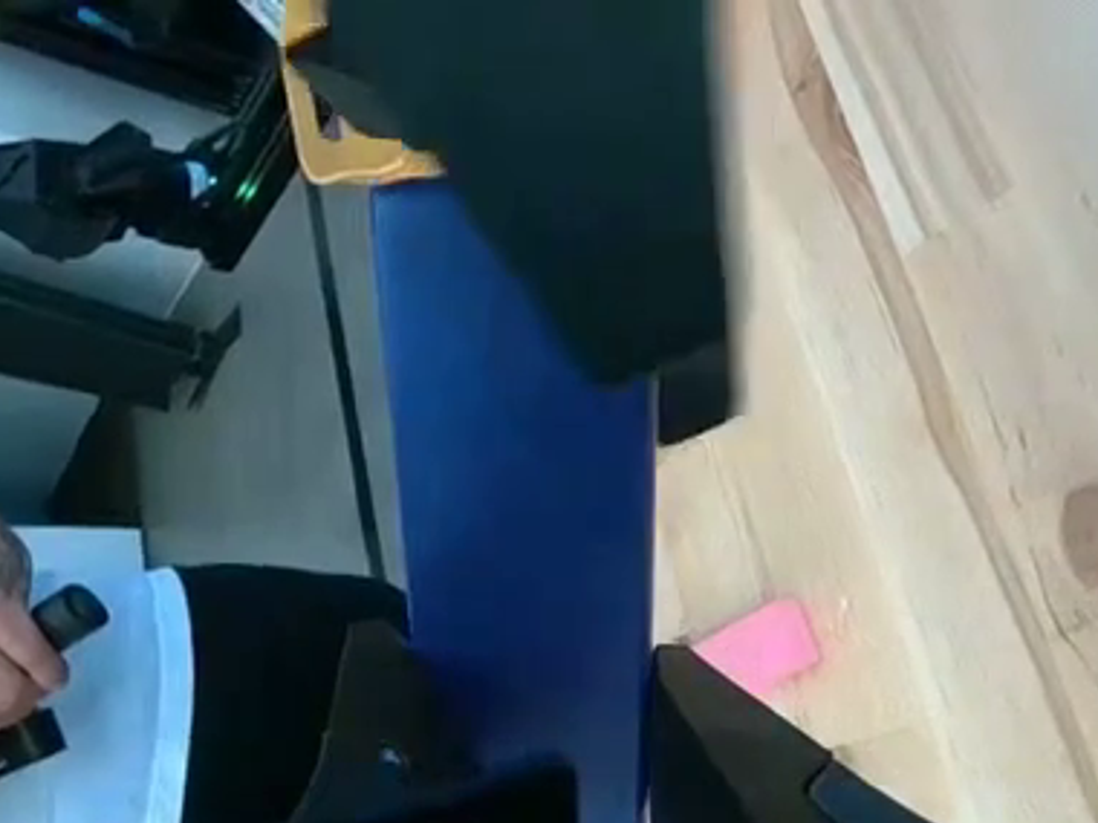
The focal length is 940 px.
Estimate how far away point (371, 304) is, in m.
2.42
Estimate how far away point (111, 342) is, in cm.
322.9
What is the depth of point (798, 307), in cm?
34.2
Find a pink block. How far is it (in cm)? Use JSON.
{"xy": [761, 651], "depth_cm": 33.8}
